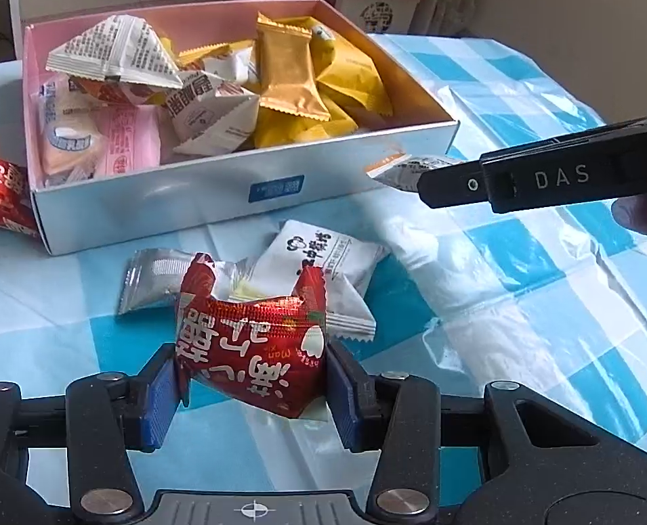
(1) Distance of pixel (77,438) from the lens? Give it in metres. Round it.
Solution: 0.07m
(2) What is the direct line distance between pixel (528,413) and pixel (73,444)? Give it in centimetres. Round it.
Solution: 8cm
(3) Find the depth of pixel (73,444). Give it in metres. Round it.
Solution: 0.07m
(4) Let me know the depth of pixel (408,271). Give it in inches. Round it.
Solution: 11in
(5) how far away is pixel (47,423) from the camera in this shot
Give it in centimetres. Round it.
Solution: 8cm
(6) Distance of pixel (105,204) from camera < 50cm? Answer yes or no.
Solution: Yes
